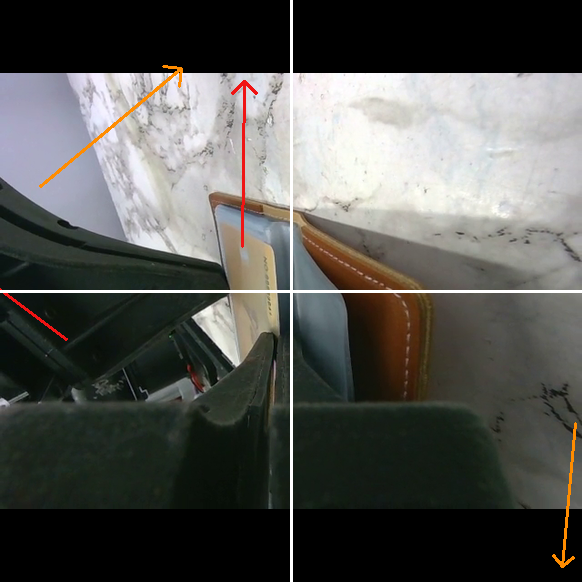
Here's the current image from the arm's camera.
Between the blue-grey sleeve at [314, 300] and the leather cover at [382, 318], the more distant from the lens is the blue-grey sleeve.
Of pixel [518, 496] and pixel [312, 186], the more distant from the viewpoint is pixel [312, 186].
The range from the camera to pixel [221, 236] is 17.1 cm.
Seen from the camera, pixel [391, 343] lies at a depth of 9.7 cm.
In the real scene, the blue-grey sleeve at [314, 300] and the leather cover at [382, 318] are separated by 2.8 cm, point to point.
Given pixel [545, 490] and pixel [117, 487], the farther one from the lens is pixel [545, 490].
